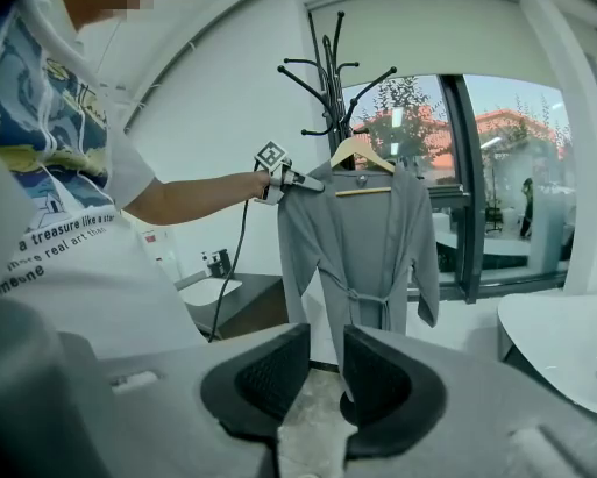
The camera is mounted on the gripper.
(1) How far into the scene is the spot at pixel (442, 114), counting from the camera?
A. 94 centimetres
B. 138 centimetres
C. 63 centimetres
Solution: C
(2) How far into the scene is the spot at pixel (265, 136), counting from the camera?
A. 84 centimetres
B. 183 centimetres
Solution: A
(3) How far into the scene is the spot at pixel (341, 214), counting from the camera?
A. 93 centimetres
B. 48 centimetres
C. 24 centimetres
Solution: B
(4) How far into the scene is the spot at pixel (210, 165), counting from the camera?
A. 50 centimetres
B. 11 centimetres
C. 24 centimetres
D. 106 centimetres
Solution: D
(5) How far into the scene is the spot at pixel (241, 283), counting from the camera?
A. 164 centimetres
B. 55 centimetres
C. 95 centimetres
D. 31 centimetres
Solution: C
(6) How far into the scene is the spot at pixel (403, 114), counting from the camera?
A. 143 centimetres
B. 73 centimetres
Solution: B
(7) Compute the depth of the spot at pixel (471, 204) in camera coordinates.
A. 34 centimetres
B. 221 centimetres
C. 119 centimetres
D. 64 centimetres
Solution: D
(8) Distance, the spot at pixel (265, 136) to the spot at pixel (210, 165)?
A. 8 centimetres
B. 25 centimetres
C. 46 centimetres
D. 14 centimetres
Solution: C
